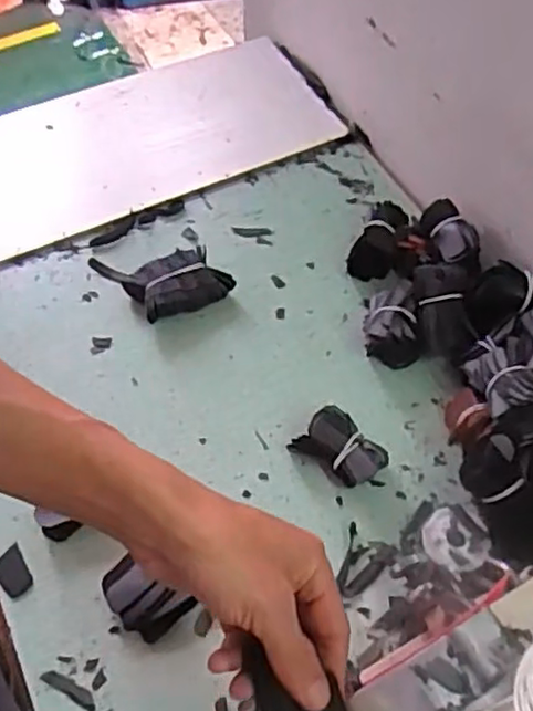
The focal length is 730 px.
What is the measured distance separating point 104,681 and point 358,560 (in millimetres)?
214

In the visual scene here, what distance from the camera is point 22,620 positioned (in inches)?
21.45

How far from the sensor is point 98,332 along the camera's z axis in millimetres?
700

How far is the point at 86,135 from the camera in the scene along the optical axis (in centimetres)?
83.7

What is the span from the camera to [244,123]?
0.863m

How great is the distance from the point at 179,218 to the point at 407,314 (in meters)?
0.267

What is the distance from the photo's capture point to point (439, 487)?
62.7 centimetres

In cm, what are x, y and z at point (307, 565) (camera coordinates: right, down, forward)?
(2.1, 10.8, 37.0)

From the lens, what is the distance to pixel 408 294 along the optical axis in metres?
0.700

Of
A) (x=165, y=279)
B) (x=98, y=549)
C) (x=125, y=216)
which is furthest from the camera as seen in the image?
(x=125, y=216)

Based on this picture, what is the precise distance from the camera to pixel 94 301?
2.370 feet

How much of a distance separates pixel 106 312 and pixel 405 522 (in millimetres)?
345

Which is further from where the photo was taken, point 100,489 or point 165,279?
point 165,279

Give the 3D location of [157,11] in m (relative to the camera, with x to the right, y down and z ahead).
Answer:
(-0.310, -0.967, 2.083)

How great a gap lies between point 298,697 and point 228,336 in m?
0.397

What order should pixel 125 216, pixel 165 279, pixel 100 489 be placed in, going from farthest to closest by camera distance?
pixel 125 216, pixel 165 279, pixel 100 489

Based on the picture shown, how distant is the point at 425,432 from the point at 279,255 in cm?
24.2

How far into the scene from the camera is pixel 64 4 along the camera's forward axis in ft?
6.760

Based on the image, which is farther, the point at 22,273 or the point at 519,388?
the point at 22,273

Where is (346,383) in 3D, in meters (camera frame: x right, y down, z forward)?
(0.073, 0.027, 0.676)

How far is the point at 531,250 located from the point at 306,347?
23.1cm

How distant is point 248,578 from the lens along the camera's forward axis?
34.5 cm

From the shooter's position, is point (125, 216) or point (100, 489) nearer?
point (100, 489)
